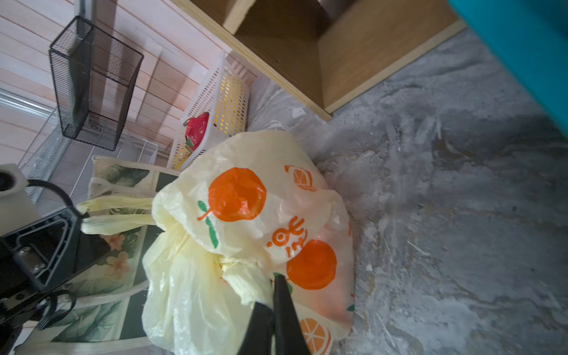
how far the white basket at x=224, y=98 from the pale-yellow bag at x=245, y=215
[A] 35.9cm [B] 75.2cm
[A] 35.9cm
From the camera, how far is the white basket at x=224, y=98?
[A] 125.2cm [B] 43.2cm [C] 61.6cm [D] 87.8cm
[B] 43.2cm
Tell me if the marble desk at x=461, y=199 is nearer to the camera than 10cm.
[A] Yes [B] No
[B] No
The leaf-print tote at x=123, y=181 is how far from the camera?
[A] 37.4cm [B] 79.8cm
[A] 37.4cm
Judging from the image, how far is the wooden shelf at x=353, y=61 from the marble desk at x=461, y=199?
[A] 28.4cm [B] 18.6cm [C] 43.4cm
[B] 18.6cm
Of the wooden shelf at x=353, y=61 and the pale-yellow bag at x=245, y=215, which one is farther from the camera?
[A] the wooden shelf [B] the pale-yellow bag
[A] the wooden shelf
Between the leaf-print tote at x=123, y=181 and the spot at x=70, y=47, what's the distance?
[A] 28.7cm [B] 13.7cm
[A] 28.7cm
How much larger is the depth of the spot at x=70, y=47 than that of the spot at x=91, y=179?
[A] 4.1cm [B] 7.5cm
[B] 7.5cm
